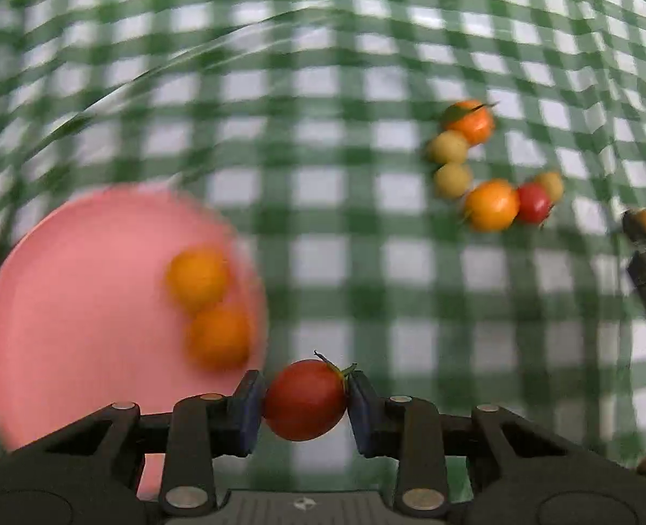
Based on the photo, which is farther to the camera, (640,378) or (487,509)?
(640,378)

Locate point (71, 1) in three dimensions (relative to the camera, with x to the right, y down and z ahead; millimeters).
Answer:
(-266, -288, 302)

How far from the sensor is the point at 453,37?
360 mm

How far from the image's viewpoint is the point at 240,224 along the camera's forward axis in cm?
27.2

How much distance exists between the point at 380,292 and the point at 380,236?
0.041 meters

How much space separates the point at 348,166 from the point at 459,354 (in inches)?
6.14

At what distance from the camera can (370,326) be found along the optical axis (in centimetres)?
24.8

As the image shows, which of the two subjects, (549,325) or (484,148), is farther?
(484,148)

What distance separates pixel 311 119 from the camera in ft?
1.012

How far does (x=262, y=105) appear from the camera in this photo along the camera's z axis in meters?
0.310

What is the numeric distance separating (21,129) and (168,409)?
0.925 ft

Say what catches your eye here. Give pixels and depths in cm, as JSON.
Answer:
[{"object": "red tomato", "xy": [304, 399], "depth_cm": 12.5}, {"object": "pink plate", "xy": [91, 311], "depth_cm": 23.3}]

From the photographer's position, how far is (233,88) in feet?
1.030

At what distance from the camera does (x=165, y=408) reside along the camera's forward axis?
217mm

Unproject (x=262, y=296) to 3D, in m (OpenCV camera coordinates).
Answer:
(-0.039, 0.022, 0.254)

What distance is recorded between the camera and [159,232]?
0.826 ft

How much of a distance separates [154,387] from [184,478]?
183 mm

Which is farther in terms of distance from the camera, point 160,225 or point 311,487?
point 160,225
